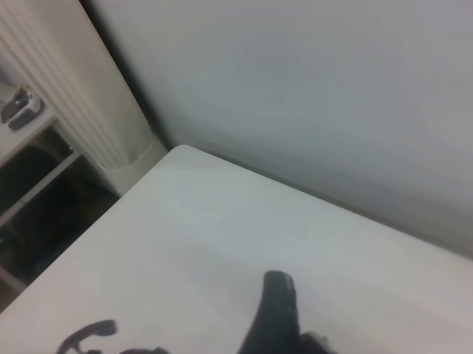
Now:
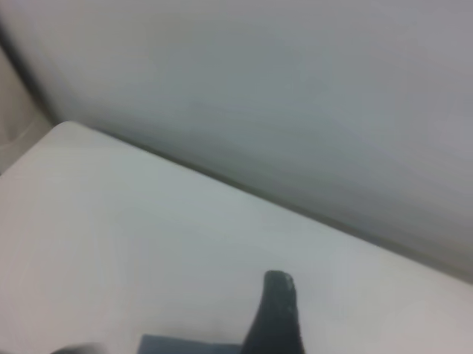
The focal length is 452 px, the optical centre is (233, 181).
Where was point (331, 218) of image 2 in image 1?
[461, 247]
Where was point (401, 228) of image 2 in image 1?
out of view
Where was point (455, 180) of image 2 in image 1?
out of view
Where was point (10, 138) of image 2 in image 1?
[130, 161]
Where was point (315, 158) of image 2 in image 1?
[446, 183]
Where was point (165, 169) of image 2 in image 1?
[277, 192]
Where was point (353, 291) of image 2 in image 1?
out of view
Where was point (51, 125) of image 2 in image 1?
[166, 149]
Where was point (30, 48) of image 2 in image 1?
[151, 78]
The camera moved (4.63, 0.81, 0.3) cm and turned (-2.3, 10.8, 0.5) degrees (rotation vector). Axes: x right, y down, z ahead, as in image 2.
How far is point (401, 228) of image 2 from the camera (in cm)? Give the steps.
In image 1: out of view, so can't triangulate
Depth by eye ≈ 62.7 cm
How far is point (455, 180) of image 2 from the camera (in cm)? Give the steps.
In image 1: out of view, so can't triangulate
Depth by eye ≈ 51.7 cm
